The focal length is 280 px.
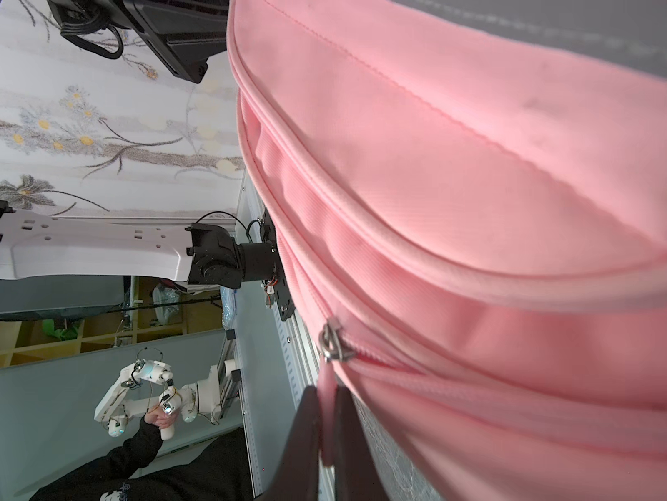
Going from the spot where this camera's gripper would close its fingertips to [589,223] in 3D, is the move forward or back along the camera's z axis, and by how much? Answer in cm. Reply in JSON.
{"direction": "back", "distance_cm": 4.2}

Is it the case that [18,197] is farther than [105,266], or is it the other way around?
[18,197]

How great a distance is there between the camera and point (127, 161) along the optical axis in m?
0.583

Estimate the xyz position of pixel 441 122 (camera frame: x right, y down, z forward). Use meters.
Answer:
(0.027, -0.030, 0.072)

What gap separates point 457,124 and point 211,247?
410 mm

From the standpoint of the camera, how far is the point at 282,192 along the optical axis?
0.098 m

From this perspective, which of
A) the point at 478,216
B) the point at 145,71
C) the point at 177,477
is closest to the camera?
the point at 478,216

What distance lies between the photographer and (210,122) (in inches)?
22.79

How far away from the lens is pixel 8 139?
484mm

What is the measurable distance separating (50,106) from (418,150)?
27.09 inches

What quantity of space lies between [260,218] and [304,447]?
51.4 centimetres

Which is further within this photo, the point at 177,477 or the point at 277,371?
the point at 177,477

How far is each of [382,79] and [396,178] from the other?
0.033 metres

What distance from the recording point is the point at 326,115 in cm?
9.2

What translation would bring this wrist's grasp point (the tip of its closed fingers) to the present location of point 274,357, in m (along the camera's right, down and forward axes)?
(-0.111, 0.144, 0.449)

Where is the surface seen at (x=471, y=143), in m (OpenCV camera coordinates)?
(0.032, -0.023, 0.067)

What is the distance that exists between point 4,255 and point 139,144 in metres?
0.361

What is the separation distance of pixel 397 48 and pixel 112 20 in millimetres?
220

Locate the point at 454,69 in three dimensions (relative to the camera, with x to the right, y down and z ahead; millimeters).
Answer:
(29, -41, 70)

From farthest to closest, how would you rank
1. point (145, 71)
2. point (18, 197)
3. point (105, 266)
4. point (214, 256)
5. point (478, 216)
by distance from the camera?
point (18, 197) → point (145, 71) → point (214, 256) → point (105, 266) → point (478, 216)

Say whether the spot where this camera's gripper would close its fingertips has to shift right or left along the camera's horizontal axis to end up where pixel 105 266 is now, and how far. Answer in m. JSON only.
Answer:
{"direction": "left", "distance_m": 0.283}

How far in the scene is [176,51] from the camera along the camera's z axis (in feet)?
0.613

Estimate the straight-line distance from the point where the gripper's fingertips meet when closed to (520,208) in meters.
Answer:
0.080

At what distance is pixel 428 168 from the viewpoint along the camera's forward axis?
7.0 centimetres

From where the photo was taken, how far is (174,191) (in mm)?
670

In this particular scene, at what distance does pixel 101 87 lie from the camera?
472 mm
